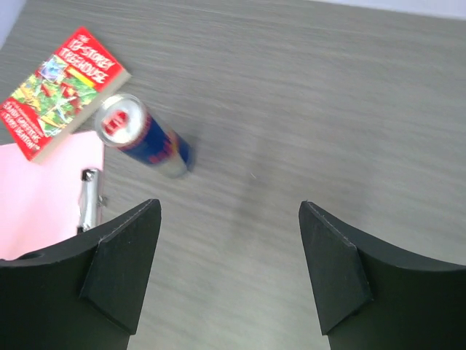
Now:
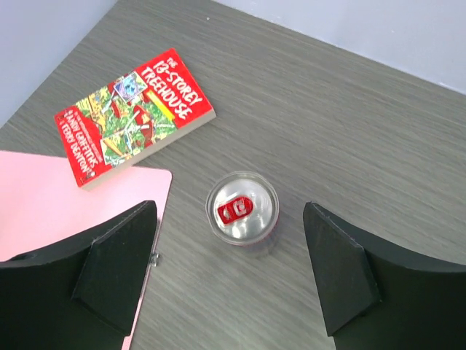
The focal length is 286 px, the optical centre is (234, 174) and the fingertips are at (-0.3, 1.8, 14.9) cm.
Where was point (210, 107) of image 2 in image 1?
[122, 68]
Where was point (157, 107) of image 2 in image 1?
[79, 79]
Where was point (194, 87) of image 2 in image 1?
[106, 55]
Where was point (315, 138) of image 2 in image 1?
[213, 72]
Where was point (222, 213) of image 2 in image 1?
[107, 128]
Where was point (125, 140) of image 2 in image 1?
[58, 113]
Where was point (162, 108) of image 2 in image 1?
[83, 79]
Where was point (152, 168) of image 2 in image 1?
[86, 131]
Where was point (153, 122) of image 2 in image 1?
[78, 92]
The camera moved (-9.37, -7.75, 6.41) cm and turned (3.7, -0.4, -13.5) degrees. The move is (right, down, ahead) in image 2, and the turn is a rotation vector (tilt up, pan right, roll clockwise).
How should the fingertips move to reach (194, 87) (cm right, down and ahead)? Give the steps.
In image 1: (106, 55)
Lens distortion: small
Corrected for the turn = (106, 55) rotated by (-3.7, 0.4, 13.5) degrees = (140, 51)
Disparity in x = 140 − 194 = -54 px
Pixels from centre = 140 − 234 = -94 px
Depth = (focal length × move right − pixels from centre × move ahead) ÷ disparity = (286 × (-9.37) − (-94) × 6.41) ÷ (-54) = (-2679.82 − (-602.54)) ÷ (-54) = -2077.28 ÷ (-54) = 38.5 cm
Right of the camera = (x − centre x) × depth ÷ focal length = (194 − 234) × 38.5 ÷ 286 = -5.4 cm
Down from the camera = (y − centre y) × depth ÷ focal length = (87 − 174) × 38.5 ÷ 286 = -11.7 cm
Offset = (right, down, depth) − fingertips = (-5.4, -11.7, 38.5) − (-0.3, 1.8, 14.9) = (-5.1, -13.5, 23.6) cm
If I closed now, would that point be between the fingertips? no
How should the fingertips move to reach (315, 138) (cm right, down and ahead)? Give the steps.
In image 1: (213, 72)
Lens distortion: small
Corrected for the turn = (213, 72) rotated by (-3.7, 0.4, 13.5) degrees = (237, 90)
Disparity in x = 237 − 315 = -78 px
Pixels from centre = 237 − 234 = 3 px
Depth = (focal length × move right − pixels from centre × move ahead) ÷ disparity = (286 × (-9.37) − 3 × 6.41) ÷ (-78) = (-2679.82 − 19.23) ÷ (-78) = -2699.05 ÷ (-78) = 34.6 cm
Right of the camera = (x − centre x) × depth ÷ focal length = (315 − 234) × 34.6 ÷ 286 = 9.8 cm
Down from the camera = (y − centre y) × depth ÷ focal length = (138 − 174) × 34.6 ÷ 286 = -4.4 cm
Offset = (right, down, depth) − fingertips = (9.8, -4.4, 34.6) − (-0.3, 1.8, 14.9) = (10.1, -6.2, 19.7) cm
If I closed now, would that point be between the fingertips? no
